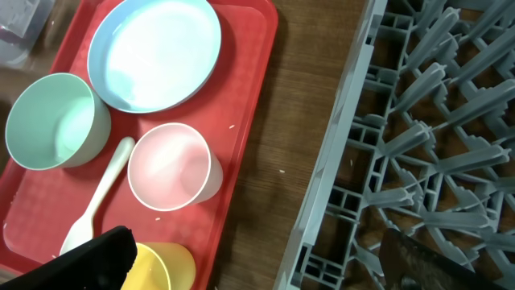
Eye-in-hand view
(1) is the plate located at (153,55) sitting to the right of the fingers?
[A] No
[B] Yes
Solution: [A] No
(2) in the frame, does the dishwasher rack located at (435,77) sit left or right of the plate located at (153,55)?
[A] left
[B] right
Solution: [B] right
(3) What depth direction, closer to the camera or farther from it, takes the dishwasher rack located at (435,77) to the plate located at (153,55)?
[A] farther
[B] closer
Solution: [A] farther
